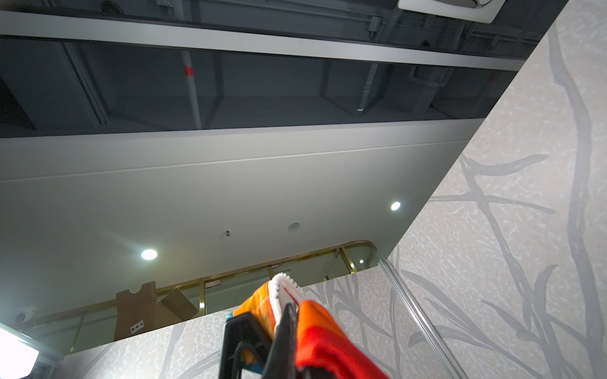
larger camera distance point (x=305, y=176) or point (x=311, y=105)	point (x=311, y=105)
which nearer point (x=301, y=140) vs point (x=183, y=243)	point (x=301, y=140)
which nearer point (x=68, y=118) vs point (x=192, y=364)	point (x=192, y=364)
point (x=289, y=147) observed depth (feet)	5.6
